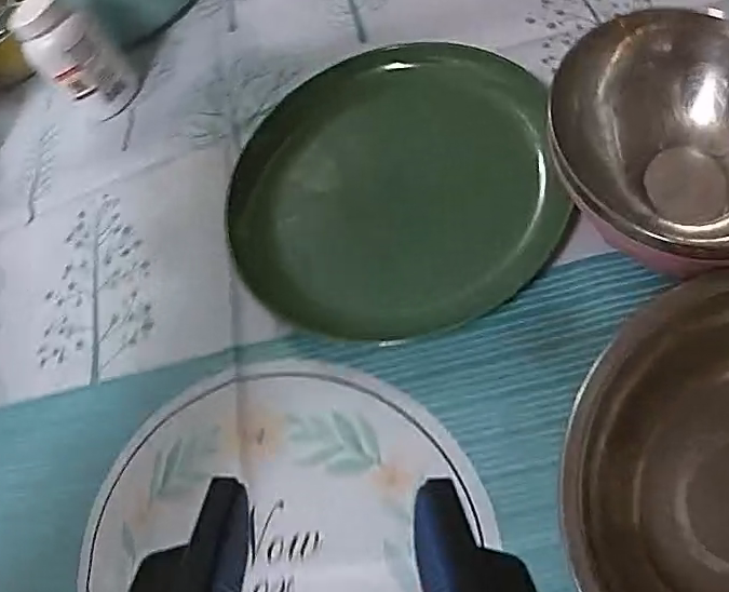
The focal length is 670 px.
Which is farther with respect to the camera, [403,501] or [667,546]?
[403,501]

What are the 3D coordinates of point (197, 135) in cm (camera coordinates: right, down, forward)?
(-10.4, -10.1, 39.5)

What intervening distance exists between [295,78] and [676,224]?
0.807 feet

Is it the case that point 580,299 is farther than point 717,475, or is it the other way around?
point 580,299

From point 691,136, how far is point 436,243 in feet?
0.422

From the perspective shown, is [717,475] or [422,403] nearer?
[717,475]

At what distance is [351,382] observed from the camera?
11.59 inches

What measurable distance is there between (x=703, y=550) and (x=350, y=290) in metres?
0.195

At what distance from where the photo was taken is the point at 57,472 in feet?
1.048

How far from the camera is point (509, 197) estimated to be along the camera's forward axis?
30.5 centimetres

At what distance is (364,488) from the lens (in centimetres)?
27.1

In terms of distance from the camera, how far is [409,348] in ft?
0.964

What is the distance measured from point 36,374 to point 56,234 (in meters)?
0.098

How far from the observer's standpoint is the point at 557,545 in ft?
0.781

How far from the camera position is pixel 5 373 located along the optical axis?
1.186ft

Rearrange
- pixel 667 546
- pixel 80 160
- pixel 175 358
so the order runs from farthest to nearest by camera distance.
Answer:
pixel 80 160 > pixel 175 358 > pixel 667 546

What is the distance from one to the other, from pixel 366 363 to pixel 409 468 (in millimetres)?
53

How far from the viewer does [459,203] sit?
0.313 metres

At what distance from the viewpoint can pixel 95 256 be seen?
37.8 cm

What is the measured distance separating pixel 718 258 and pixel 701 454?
0.080 m

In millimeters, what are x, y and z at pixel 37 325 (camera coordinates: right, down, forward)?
(-200, 17, 370)

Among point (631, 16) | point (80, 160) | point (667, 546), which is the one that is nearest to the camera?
point (667, 546)

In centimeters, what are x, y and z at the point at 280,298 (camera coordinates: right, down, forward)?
(-4.0, 0.1, 31.3)
